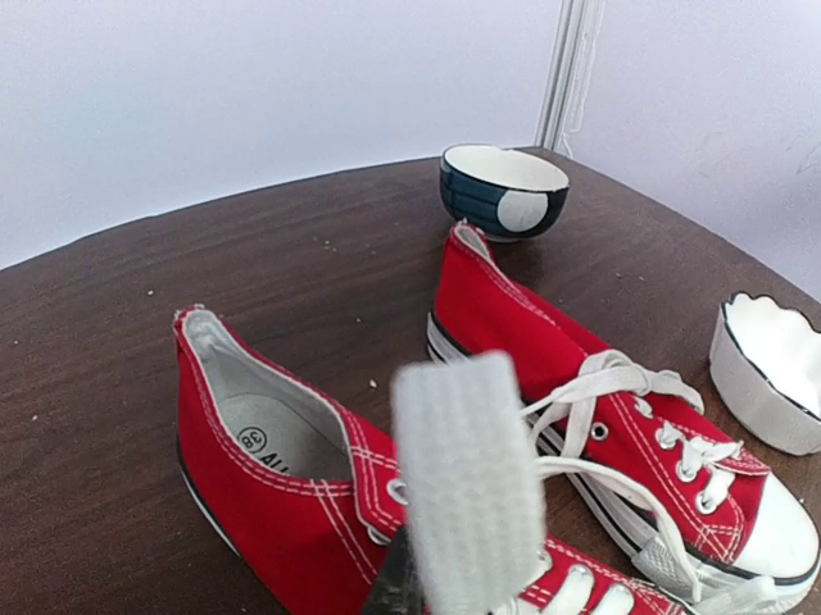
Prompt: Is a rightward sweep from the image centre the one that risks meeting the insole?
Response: no

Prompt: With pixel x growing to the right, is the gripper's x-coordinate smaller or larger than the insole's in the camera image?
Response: larger

